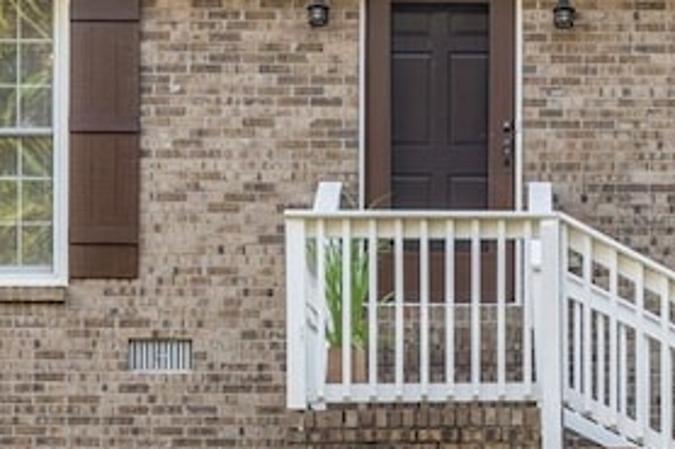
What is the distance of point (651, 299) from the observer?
11.2 meters

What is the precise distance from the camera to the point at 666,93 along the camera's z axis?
11440 millimetres

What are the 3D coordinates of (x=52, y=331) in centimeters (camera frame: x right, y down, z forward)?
(-150, 56, 1144)

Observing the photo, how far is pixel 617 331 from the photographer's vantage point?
32.5 ft

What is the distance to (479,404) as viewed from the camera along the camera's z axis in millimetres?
9612

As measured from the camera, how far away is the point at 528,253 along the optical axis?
32.1 ft

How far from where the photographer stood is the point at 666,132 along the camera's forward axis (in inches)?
451

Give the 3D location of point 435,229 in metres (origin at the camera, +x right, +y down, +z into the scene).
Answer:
(0.45, 0.02, 9.82)

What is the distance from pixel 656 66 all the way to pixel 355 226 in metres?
2.47

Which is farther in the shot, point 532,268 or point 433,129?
point 433,129

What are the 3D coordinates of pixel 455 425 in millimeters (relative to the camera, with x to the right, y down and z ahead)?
(524, 896, 9581)

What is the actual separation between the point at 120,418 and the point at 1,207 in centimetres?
132

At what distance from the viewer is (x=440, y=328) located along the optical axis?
1091 centimetres

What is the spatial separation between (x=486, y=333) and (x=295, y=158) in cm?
139

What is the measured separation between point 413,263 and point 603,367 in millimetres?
1785

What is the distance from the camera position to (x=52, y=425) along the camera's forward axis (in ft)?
37.4

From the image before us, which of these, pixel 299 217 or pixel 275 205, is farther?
pixel 275 205

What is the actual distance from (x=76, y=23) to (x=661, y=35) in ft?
10.2

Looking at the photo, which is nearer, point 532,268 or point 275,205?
point 532,268

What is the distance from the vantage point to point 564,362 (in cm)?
968

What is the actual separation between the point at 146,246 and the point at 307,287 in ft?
6.21
